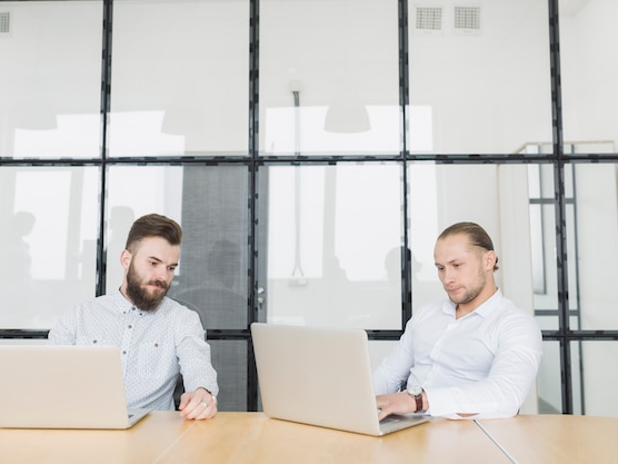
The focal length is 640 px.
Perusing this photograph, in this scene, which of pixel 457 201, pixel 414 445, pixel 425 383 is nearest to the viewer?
pixel 414 445

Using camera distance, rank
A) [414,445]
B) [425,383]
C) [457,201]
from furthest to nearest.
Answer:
[457,201], [425,383], [414,445]

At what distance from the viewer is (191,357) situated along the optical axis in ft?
7.68

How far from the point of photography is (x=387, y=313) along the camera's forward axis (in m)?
3.10

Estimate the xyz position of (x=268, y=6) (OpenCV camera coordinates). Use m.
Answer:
(-0.21, -1.14, 3.23)

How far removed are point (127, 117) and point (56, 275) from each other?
2.83 ft

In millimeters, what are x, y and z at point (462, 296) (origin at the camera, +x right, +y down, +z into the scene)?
(597, 250, 2489)

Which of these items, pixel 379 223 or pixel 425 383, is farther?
pixel 379 223

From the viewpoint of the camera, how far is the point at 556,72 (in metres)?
3.14

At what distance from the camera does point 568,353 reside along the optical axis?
3072 millimetres

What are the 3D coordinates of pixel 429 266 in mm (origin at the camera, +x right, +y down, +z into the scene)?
(582, 166, 3098)

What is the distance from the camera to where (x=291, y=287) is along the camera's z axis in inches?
123

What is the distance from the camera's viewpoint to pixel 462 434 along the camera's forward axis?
5.32 ft

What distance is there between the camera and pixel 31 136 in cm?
323

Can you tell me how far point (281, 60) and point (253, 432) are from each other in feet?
6.78

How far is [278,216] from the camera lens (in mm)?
3156

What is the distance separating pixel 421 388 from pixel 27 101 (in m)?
2.52

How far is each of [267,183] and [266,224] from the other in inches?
8.1

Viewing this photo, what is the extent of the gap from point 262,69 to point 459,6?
3.38ft

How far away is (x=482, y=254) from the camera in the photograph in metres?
2.56

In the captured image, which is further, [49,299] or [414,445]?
[49,299]

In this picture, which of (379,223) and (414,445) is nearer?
(414,445)

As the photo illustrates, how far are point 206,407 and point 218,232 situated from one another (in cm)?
144
